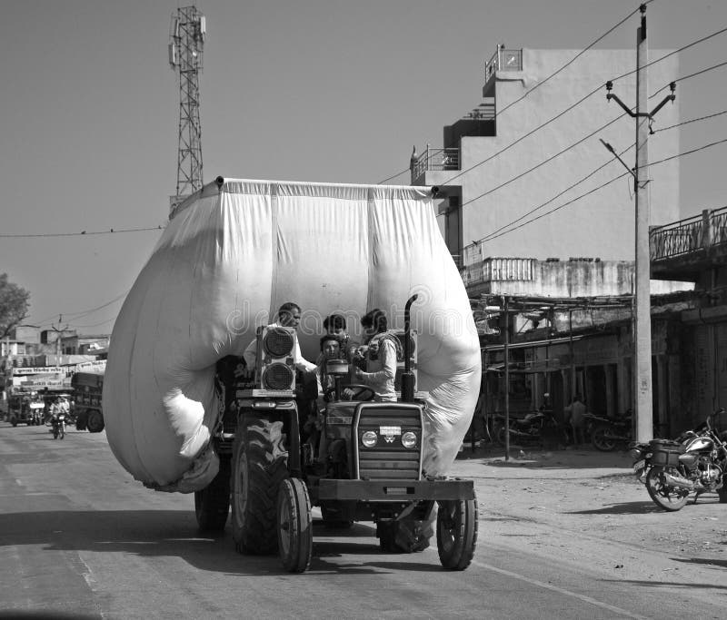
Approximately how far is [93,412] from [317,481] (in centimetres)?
5347

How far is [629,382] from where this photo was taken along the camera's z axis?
29.9 m

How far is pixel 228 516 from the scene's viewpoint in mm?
14688

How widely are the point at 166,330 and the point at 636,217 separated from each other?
42.1ft

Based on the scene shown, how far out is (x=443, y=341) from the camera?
39.5ft

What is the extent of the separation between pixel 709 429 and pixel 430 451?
21.4ft

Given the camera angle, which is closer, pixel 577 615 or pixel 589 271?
pixel 577 615

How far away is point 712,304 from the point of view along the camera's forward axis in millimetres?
26109

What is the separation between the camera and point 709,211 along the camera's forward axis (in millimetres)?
27016

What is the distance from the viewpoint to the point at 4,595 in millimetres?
8875

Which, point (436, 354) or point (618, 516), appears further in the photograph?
point (618, 516)

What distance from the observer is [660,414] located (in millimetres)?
27750

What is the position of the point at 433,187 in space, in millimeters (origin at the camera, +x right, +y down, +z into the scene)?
(821, -1448, 12812)

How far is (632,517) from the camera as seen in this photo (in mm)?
15430

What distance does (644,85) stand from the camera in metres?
22.2

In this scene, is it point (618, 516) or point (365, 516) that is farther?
point (618, 516)

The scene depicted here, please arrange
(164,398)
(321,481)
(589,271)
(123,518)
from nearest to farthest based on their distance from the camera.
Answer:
(321,481) < (164,398) < (123,518) < (589,271)

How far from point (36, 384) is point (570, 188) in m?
46.4

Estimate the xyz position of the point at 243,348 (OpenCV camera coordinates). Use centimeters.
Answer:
(-133, 42, 1205)

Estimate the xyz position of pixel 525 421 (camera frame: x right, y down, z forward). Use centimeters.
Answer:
(466, 321, 3119)

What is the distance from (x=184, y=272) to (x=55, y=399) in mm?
59248

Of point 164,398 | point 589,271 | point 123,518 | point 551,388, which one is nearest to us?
point 164,398

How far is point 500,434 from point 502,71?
20958mm
